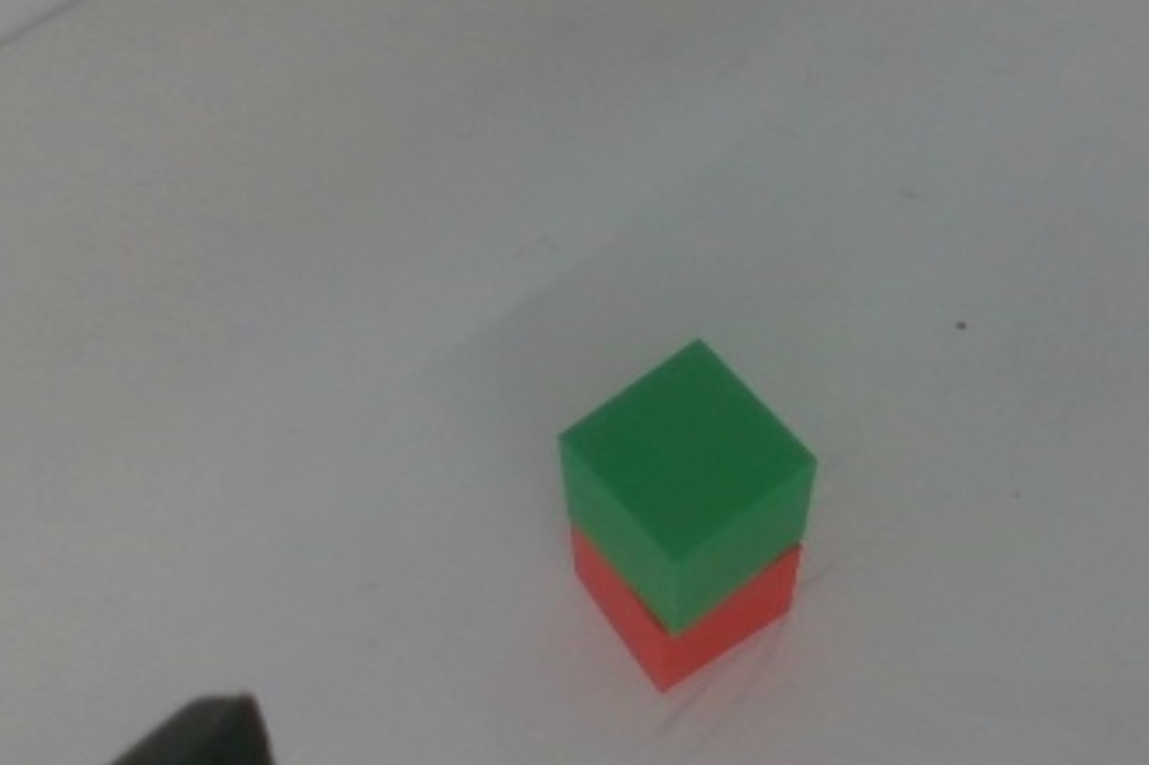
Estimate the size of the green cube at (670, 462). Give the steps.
True span ≈ 6.4 cm
Endpoints: (618, 395), (756, 573)
Apparent span = √((756 - 618)² + (573 - 395)²) = 225 px
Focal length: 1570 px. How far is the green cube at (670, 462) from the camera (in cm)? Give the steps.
Depth = focal length · true span / apparent span = 1570 · 6.4 / 225 = 44.7 cm
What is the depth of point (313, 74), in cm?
64.8
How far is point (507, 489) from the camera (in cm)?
53.8
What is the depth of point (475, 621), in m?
0.510
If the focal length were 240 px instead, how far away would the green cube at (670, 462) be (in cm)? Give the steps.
Depth = focal length · true span / apparent span = 240 · 6.4 / 225 = 6.8 cm
